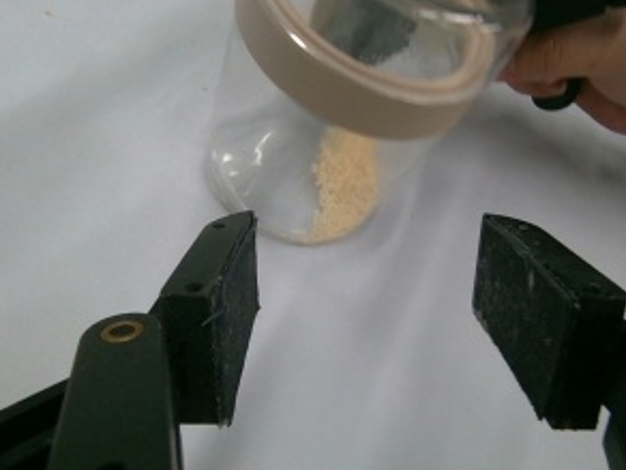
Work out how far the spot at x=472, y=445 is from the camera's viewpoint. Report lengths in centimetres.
17.3 centimetres
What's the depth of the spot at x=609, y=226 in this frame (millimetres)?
272 millimetres
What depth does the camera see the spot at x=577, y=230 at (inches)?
10.3 inches
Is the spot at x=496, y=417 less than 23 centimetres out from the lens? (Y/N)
Y
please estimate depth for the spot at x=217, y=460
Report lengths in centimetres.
14.4 centimetres
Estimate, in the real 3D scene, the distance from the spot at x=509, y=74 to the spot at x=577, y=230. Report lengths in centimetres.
10.6 centimetres
